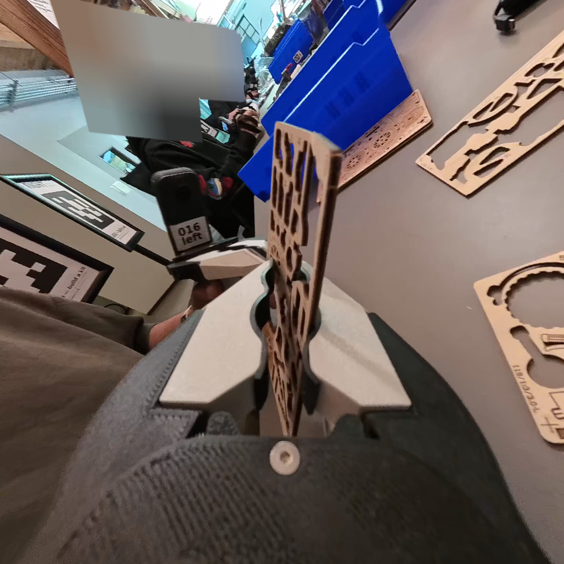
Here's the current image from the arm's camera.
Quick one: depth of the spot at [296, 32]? 1.149 m.
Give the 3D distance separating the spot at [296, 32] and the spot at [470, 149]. 1.376 m.
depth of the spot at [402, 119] 0.318 m.
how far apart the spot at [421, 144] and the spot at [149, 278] 4.338 m.
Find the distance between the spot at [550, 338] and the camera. 0.124 m.
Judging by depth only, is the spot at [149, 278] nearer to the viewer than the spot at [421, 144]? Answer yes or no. No.
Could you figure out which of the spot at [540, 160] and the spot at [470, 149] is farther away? The spot at [470, 149].
